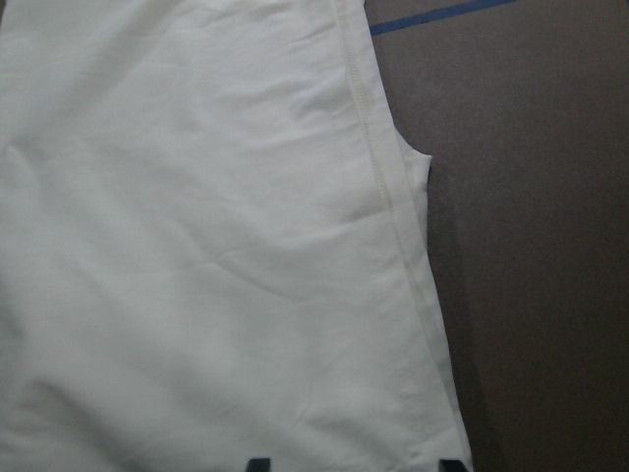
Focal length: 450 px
camera to the spot at 516,303 distance pls
Answer in a sentence.

The camera is separated from the spot at 516,303 by 0.249 m.

Are the camera and the spot at 527,190 separated by more than 0.5 m? (yes/no)

no

Say which is more distant from the camera: the spot at 217,152 or the spot at 154,426. Answer in a sentence.

Of the spot at 217,152 and the spot at 154,426, the one with the larger depth is the spot at 217,152.

From where this photo was taken, how far away is the spot at 244,368? Answer in a sentence.

From the lens, the spot at 244,368 is about 0.258 m away.

I'd like the distance from the camera to the spot at 316,162. Answer in a sentence.

The camera depth at the spot at 316,162 is 0.306 m.

Say the depth of the spot at 400,414. Answer in a sentence.

The camera sees the spot at 400,414 at a depth of 0.234 m.

What distance separates the spot at 400,414 from the spot at 154,426? Answer in a sentence.

The estimated distance from the spot at 154,426 to the spot at 400,414 is 0.131 m.

